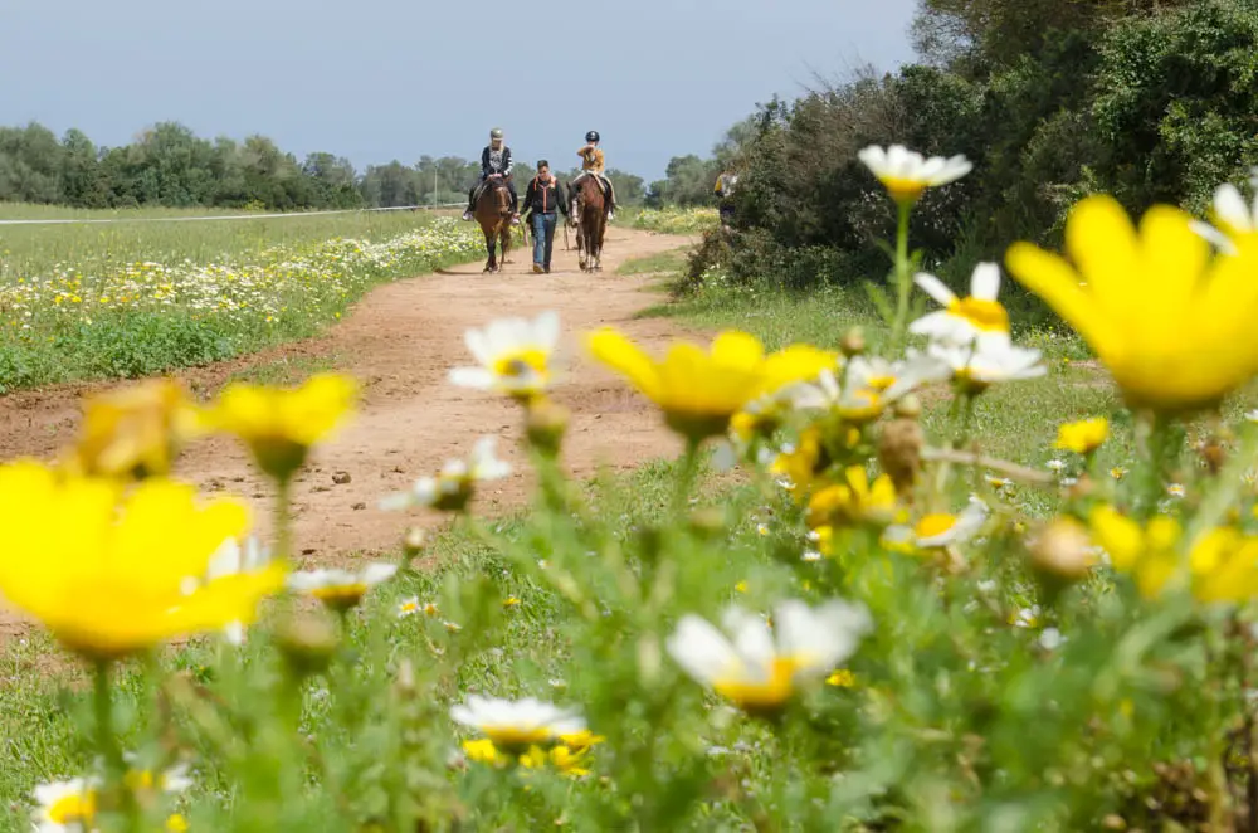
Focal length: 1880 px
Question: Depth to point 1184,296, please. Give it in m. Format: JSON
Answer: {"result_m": 0.620}

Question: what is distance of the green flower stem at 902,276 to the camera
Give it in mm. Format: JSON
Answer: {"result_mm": 702}

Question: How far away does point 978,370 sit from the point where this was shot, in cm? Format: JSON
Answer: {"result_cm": 69.5}

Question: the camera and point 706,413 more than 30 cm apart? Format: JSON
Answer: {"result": true}

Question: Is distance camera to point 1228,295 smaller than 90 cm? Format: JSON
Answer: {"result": true}

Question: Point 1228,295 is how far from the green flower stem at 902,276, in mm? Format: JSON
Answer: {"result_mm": 128}

